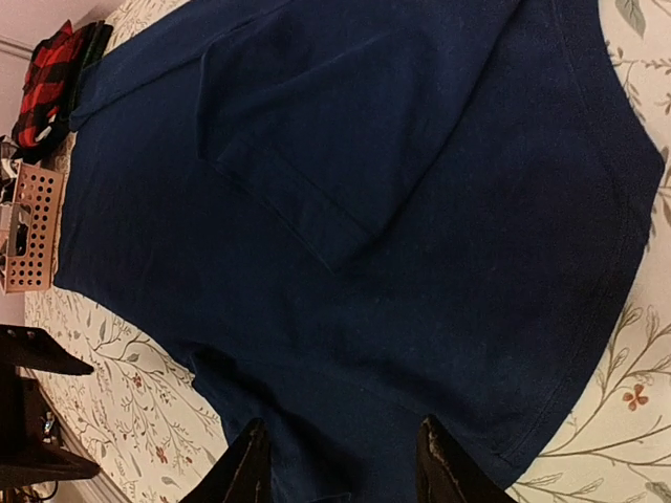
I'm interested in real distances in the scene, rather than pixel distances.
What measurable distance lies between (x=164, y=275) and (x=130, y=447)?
21.3 centimetres

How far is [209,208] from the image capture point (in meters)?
0.235

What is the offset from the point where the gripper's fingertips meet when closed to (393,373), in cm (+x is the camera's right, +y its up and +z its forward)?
(2.5, -0.6, 6.5)

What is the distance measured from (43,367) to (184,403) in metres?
0.119

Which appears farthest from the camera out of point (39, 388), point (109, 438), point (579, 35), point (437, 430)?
point (39, 388)

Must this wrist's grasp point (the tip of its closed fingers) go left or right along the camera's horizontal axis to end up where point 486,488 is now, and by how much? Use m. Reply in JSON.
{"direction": "right", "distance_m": 0.028}

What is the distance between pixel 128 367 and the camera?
0.295 metres

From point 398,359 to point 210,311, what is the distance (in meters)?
0.133

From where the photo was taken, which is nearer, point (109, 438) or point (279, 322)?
point (279, 322)

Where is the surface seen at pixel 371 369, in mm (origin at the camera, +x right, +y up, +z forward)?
(17, -58, 165)

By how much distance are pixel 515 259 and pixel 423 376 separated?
0.216 ft

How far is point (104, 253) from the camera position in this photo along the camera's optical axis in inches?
12.82

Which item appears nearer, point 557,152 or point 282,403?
point 557,152

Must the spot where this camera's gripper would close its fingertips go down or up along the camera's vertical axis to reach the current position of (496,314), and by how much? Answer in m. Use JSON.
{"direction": "up", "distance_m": 0.025}

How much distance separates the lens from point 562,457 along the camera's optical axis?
11.9 centimetres

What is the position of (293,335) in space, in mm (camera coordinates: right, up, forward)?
(-24, -47, 189)

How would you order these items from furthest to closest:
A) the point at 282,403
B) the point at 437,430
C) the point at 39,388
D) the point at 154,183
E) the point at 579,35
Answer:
1. the point at 39,388
2. the point at 154,183
3. the point at 282,403
4. the point at 579,35
5. the point at 437,430

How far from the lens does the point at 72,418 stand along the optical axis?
0.399 metres

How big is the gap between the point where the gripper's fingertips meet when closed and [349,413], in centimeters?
8.2

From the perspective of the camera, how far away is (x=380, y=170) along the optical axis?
0.535 ft

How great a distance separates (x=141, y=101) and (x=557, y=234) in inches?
14.78

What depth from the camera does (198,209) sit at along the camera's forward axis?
24.1 centimetres

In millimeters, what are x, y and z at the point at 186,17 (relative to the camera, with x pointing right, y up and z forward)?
(-152, 233, 285)

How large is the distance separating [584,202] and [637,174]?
29 millimetres

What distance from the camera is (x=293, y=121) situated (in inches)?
7.56

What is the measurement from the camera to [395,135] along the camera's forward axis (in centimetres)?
16.0

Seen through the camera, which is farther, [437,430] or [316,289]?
[316,289]
